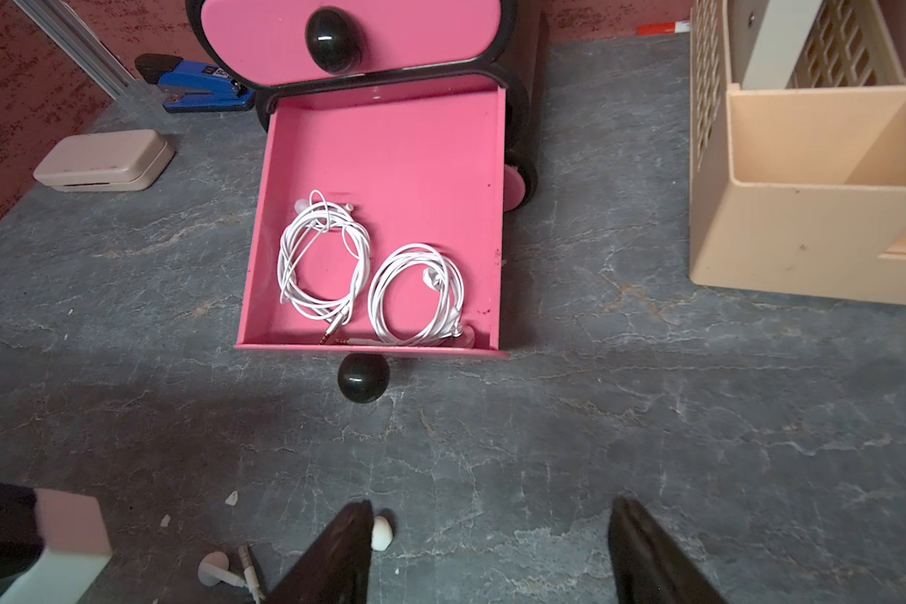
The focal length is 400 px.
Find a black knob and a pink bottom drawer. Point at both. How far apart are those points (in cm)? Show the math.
Black knob: pixel (330, 28), depth: about 20.6 cm
Pink bottom drawer: pixel (408, 160), depth: about 28.0 cm
Difference across the image: about 4.8 cm
Depth difference = 28.0 - 20.6 = 7.4 cm
Straight-line distance = sqrt(difference across the image^2 + depth difference^2) = sqrt(4.8^2 + 7.4^2) = 8.8 cm
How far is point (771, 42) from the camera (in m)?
0.199
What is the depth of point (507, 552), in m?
0.218
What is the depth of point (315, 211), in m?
0.279
